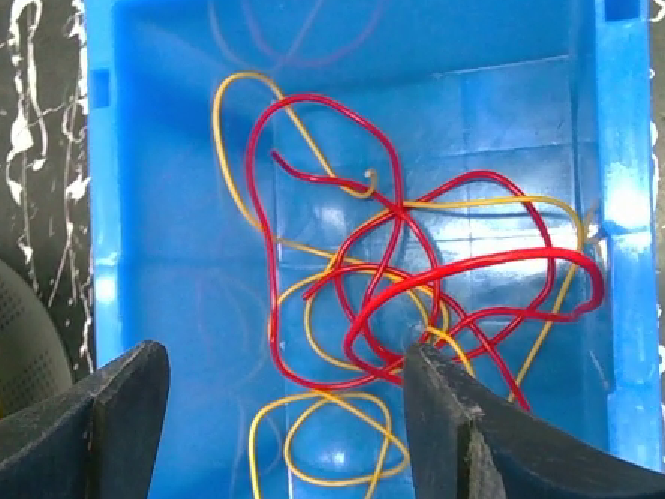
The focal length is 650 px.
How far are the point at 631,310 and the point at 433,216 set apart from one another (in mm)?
127

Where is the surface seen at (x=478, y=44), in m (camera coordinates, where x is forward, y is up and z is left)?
(0.238, 0.073, -0.052)

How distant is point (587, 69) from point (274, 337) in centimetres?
16.0

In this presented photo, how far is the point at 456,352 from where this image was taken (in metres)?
0.26

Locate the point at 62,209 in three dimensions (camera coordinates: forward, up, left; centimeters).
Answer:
(33.5, 2.1, 14.1)

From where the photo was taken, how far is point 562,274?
0.25 meters

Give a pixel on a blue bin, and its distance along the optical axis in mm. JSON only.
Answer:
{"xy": [625, 215], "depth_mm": 146}

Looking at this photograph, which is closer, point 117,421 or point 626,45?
point 117,421

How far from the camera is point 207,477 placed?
22.5 centimetres

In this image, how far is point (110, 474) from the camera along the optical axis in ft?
0.33

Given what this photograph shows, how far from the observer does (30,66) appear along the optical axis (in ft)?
1.13

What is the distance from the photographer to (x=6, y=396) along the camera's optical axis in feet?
1.12

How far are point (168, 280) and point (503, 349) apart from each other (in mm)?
133

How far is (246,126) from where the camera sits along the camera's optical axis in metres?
0.27

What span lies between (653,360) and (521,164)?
0.418 feet

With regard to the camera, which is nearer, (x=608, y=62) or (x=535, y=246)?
(x=608, y=62)

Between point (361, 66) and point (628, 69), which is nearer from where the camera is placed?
point (628, 69)

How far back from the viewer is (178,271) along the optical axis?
217 mm
